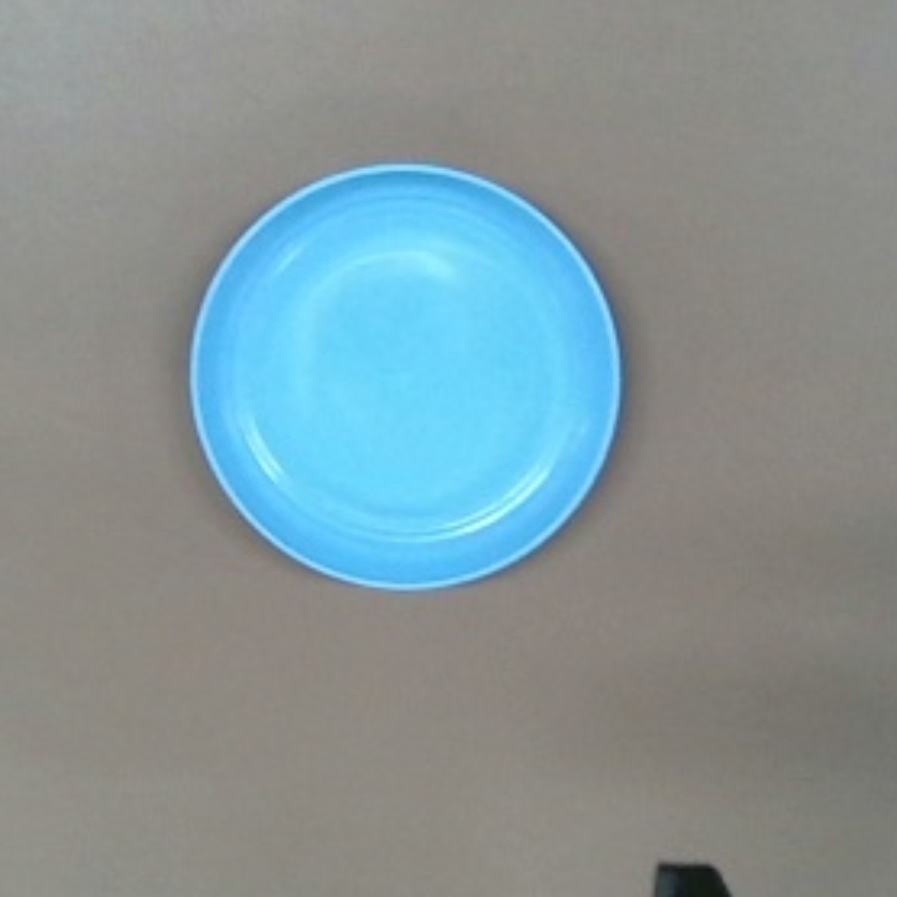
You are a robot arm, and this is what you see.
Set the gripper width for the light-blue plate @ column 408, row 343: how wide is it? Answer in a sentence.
To fit around the light-blue plate @ column 408, row 343, the fingers should spread 19.9 centimetres.
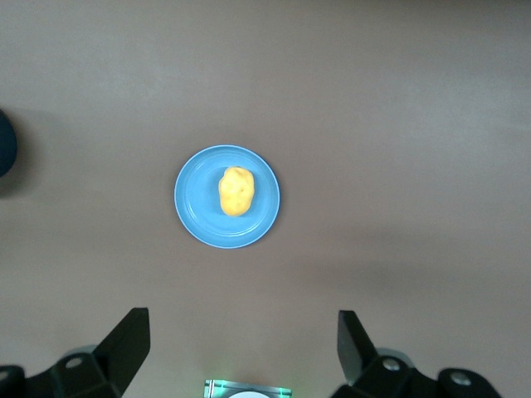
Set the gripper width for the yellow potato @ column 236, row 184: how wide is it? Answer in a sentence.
To fit around the yellow potato @ column 236, row 184, the fingers should spread 6.2 centimetres.
